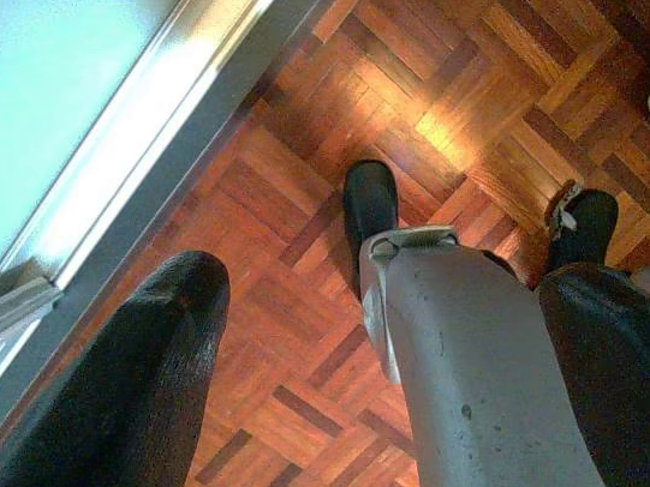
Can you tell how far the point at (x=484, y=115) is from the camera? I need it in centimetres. 61.8 centimetres, roughly.
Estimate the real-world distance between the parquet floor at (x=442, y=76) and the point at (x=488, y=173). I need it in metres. About 0.138 metres.
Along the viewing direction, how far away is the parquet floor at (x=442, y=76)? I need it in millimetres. I'd estimate 607 millimetres.
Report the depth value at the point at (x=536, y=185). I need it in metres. Around 0.636 metres.
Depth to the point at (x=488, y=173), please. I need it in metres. That's 0.635 metres.
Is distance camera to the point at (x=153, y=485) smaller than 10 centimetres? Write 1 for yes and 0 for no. 1
